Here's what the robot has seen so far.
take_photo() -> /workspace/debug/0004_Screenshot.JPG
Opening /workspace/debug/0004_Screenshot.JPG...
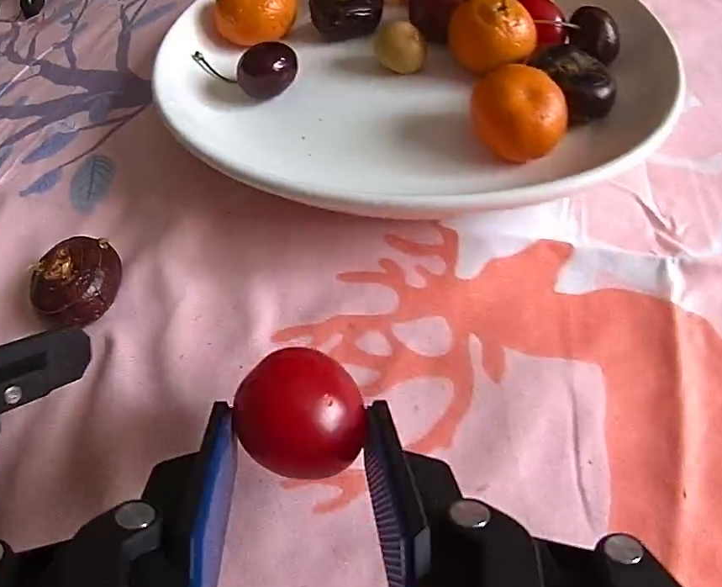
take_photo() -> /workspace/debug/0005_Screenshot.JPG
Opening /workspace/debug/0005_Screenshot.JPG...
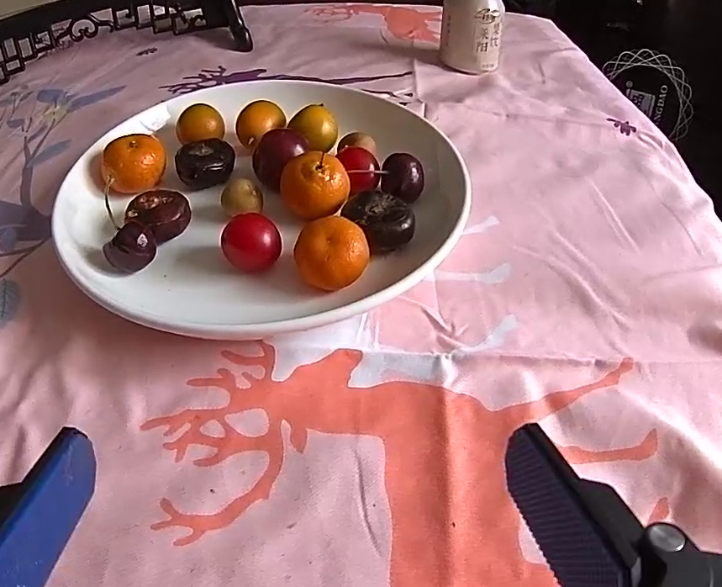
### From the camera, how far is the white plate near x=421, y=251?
0.27 m

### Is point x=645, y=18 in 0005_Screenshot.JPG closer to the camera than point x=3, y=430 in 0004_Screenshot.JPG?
No

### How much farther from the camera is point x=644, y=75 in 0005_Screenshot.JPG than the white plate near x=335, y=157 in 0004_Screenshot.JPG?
0.87 m

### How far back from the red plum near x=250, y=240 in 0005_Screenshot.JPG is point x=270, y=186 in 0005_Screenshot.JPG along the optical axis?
0.06 m

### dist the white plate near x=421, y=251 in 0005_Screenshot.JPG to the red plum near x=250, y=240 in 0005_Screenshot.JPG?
0.09 m

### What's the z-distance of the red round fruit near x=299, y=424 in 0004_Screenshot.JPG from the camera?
0.11 m

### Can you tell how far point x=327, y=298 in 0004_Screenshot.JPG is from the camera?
0.18 m

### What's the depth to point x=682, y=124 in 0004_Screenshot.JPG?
0.21 m

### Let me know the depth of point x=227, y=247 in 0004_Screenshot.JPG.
0.19 m

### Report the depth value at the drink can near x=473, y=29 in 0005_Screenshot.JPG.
0.46 m

